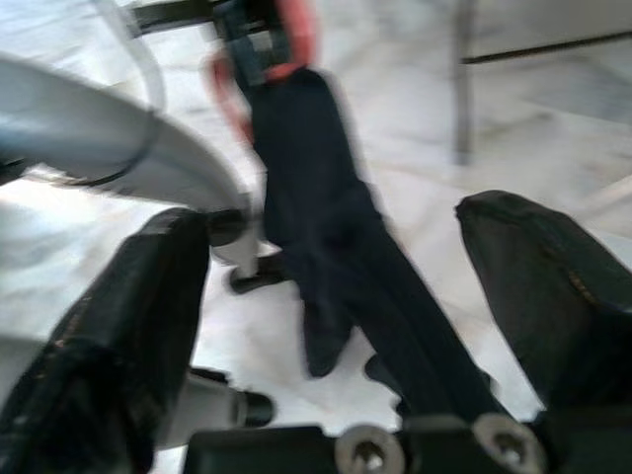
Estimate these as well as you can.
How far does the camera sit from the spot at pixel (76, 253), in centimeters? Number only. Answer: 98.8
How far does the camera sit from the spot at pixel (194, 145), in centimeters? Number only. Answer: 44.2
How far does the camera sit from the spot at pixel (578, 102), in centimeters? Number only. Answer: 99.9
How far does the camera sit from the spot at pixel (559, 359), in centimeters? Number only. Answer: 6.9
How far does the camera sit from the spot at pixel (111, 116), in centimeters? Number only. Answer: 36.0
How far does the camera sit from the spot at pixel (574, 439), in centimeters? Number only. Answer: 4.8
